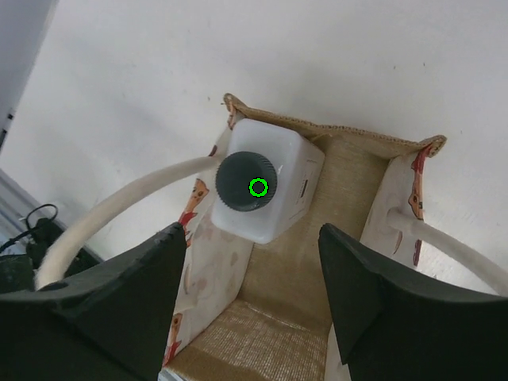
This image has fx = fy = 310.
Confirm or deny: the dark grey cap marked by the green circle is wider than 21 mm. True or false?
true

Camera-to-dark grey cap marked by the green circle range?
174 mm

